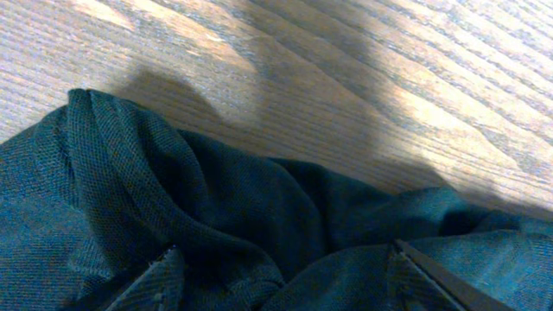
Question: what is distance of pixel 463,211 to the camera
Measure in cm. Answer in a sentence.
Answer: The estimated depth of pixel 463,211 from the camera is 14.6 centimetres.

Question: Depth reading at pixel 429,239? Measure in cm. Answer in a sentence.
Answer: In camera coordinates, pixel 429,239 has a depth of 13.2 centimetres.

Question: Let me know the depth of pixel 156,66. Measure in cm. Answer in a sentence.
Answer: The distance between the lens and pixel 156,66 is 13.1 centimetres.

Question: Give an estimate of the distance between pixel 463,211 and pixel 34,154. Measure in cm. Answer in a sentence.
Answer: A string stretched from pixel 463,211 to pixel 34,154 would measure 19.0 centimetres.

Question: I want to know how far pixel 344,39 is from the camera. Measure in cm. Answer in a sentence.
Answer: Seen from the camera, pixel 344,39 lies at a depth of 14.6 centimetres.

